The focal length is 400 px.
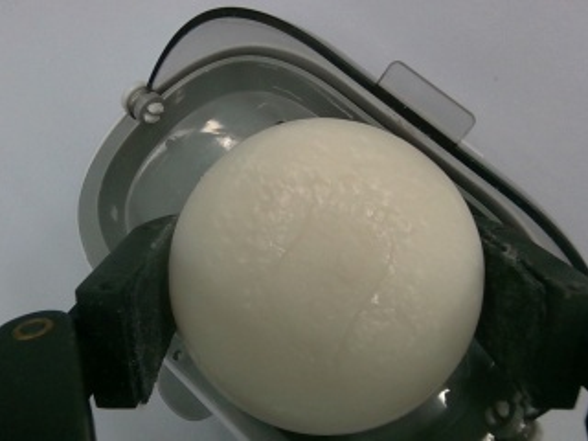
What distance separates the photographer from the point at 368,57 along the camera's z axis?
0.511 feet

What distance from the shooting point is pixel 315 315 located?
0.07m

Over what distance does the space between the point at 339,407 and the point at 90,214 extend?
0.11m

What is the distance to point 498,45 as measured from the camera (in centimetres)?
15.2

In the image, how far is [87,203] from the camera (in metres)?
0.14

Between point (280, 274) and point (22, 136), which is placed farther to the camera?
point (22, 136)

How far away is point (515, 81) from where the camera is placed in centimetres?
14.9

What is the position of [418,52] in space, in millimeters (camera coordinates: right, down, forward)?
(48, -65, 154)

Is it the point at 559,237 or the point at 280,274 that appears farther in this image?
the point at 559,237

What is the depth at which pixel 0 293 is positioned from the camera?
0.507 feet

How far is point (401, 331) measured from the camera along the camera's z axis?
0.07 metres

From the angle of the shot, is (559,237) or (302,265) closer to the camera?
(302,265)

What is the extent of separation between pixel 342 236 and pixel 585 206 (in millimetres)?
114

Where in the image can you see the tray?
(173,166)

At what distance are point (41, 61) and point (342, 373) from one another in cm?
18.3

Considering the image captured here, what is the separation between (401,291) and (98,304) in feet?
0.17

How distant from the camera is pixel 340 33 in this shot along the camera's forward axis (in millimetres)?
158

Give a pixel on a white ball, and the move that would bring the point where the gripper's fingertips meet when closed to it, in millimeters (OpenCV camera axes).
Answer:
(326, 276), offset (-1, 4, -39)

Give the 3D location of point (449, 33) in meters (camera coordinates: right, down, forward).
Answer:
(0.060, -0.072, 0.154)
